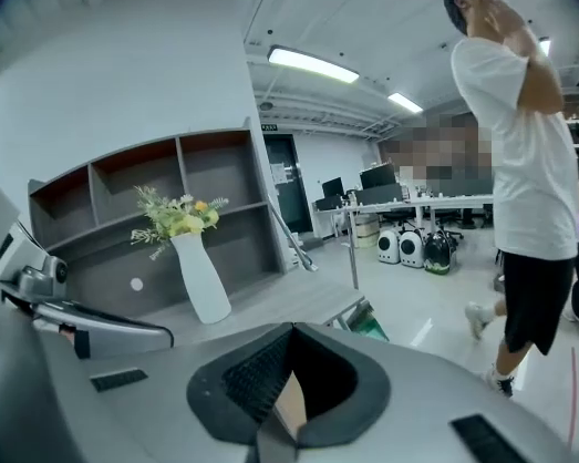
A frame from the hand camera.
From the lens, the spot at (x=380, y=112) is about 3.41 metres away.
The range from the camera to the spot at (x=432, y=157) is 3.38 metres.
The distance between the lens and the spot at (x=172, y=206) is 0.35 metres.
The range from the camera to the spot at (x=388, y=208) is 2.26 metres.
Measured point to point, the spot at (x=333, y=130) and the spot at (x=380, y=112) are 1.27 metres apart.
